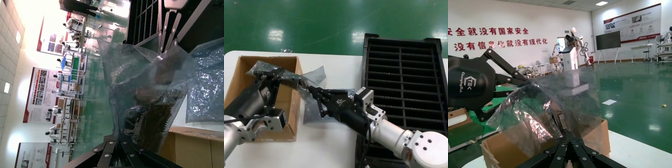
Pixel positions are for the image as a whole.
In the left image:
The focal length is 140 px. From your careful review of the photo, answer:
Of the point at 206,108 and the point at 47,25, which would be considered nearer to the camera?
the point at 206,108

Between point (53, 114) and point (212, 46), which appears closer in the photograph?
point (212, 46)

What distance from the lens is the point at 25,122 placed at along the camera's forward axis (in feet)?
19.43

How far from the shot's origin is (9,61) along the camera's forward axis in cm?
541.9

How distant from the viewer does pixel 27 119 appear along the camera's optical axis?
233.86 inches

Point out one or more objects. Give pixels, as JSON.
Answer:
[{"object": "bag", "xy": [140, 91]}, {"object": "graphics card", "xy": [154, 118]}]

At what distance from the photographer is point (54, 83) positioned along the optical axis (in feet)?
20.20

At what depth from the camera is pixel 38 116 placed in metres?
6.03

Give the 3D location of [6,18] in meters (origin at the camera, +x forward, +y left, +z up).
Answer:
(4.832, 3.718, 2.298)

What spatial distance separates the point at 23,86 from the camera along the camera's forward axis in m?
5.96

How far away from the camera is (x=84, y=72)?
608.7 cm

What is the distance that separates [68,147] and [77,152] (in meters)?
0.70

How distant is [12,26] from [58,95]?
125.65 inches

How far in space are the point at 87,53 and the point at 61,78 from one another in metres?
1.66

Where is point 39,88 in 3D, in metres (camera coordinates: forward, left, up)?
(6.053, 3.177, -0.222)

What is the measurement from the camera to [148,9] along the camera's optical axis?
522mm

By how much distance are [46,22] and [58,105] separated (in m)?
3.79
